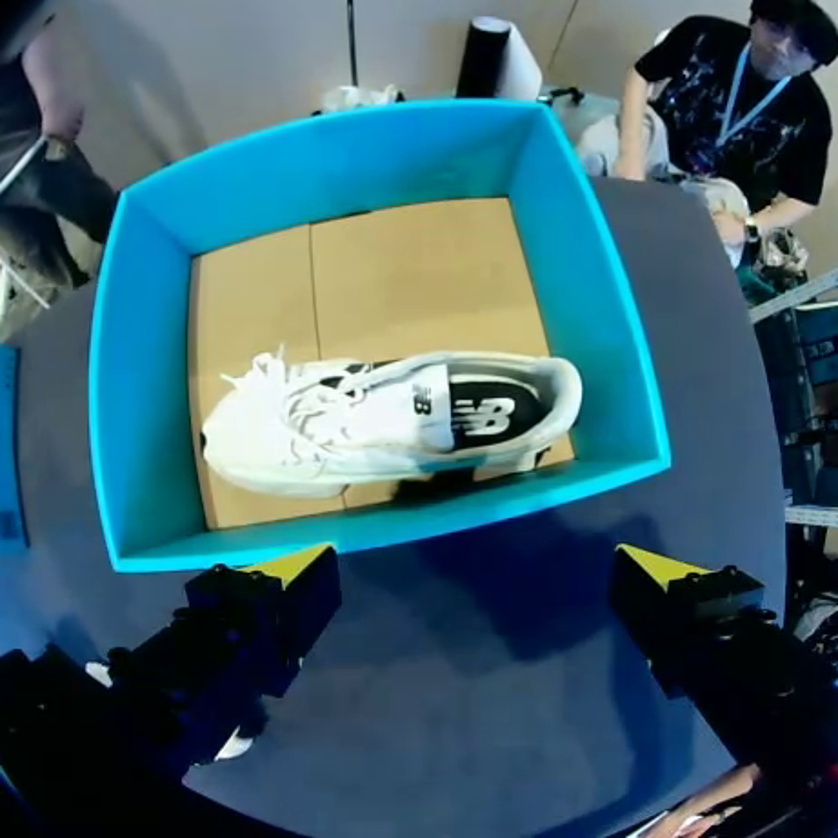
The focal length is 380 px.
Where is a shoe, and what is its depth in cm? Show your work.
Pixel: (311, 429)
Edge pixels: (391, 362), (391, 480)
Size in the image = 480 - 362 = 118 px
True size ~ 7.8 cm
Distance = focal length * true size / size in the image = 380 * 7.8 / 118 = 25.1 cm
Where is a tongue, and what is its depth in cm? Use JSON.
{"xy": [404, 411], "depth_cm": 22.7}
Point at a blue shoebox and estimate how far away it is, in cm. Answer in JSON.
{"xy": [315, 169], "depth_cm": 26.0}
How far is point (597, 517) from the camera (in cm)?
34.7
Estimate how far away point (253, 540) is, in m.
0.205
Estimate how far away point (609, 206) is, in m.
0.401
